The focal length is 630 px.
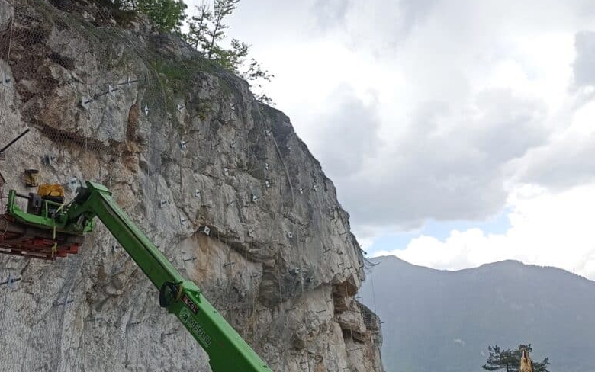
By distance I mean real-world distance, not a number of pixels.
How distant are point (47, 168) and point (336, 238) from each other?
1346 cm

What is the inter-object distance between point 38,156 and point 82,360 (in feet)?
12.5

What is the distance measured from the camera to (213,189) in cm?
1625

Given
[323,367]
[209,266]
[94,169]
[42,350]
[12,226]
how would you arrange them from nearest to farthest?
[12,226], [42,350], [94,169], [209,266], [323,367]

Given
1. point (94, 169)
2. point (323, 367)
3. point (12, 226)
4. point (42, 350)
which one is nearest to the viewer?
point (12, 226)

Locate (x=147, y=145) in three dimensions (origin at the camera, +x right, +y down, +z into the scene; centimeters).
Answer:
(-334, -89, 1389)

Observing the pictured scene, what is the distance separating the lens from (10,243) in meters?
8.93

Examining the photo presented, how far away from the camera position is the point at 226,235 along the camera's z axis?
1643cm

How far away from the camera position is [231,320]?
16.6 metres

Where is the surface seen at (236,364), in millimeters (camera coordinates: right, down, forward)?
(-673, 1980, 6894)

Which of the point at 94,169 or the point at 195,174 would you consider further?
the point at 195,174

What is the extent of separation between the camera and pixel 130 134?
537 inches

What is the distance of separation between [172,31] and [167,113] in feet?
22.7

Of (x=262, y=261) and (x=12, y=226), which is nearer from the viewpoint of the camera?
(x=12, y=226)

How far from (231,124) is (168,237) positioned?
16.2 ft

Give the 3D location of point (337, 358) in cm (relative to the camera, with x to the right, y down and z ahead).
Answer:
(137, 596, 2163)

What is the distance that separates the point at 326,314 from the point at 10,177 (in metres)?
13.0

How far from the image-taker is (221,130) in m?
17.3

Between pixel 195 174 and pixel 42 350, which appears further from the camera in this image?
pixel 195 174

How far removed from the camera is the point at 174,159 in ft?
49.6

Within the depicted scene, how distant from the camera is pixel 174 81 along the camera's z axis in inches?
637

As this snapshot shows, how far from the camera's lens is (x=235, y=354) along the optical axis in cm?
692

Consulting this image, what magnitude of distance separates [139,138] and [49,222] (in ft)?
16.2
